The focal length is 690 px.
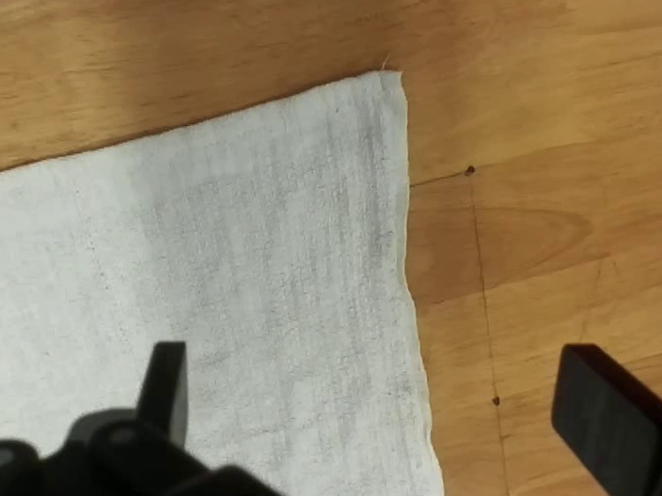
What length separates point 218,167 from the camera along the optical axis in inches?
14.21

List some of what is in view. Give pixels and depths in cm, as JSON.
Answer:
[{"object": "towel", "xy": [111, 278], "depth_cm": 36.4}]

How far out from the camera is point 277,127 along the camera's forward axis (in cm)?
36.2

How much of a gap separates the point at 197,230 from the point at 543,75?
203mm

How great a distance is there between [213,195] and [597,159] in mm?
218

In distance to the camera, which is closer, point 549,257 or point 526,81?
point 526,81

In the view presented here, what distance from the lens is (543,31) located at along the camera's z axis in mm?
383

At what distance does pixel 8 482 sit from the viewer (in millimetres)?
95

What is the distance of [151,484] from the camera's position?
0.098 metres

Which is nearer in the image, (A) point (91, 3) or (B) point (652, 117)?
(A) point (91, 3)

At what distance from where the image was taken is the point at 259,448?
1.372ft

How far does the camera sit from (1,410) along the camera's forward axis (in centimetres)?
37.1

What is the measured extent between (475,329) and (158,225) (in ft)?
0.656

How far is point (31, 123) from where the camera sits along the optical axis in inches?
13.15

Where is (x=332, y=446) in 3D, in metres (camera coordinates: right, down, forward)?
(0.000, 0.124, 0.429)

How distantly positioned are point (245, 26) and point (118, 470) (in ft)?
0.928

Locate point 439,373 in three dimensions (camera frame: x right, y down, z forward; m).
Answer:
(0.065, 0.077, 0.432)

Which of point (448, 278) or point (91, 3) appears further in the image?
point (448, 278)
